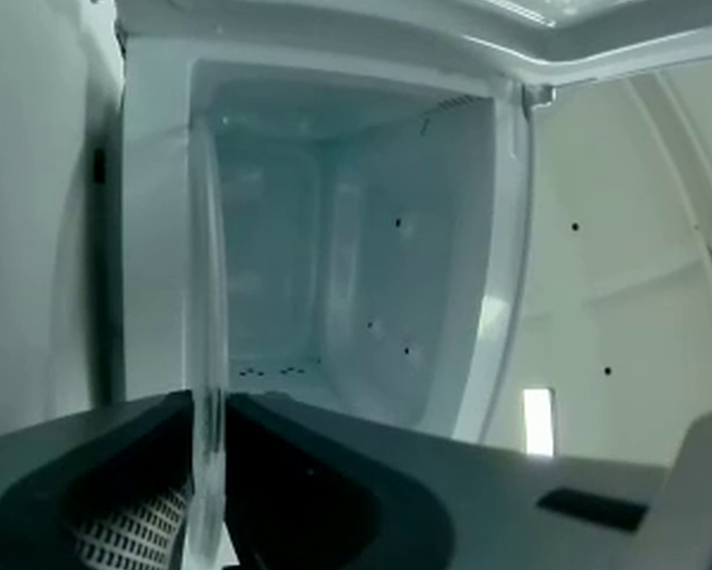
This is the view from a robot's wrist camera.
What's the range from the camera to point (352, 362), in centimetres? Roughly 41.0 centimetres
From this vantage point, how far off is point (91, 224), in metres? Roughly 0.132 metres
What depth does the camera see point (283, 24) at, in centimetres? Roughly 11.1 centimetres
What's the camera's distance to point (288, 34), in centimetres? Roughly 12.1 centimetres
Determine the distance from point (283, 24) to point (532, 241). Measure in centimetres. Roughly 19.3 centimetres
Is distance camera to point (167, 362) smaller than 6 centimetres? No
